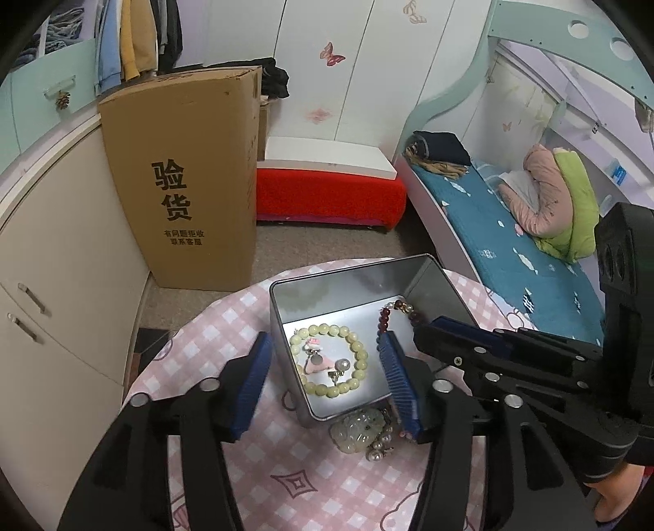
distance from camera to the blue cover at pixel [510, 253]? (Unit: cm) Around 90cm.
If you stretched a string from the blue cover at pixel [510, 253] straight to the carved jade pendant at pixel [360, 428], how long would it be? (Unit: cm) roughly 109cm
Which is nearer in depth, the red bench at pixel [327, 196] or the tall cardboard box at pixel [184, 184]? The tall cardboard box, it seems.
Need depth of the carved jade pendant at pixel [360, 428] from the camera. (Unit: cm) Approximately 17cm.
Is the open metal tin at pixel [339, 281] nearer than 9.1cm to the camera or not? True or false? False
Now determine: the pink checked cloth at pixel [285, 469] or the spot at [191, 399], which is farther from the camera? It would be the pink checked cloth at pixel [285, 469].
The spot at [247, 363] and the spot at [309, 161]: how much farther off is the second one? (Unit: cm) 99cm behind.
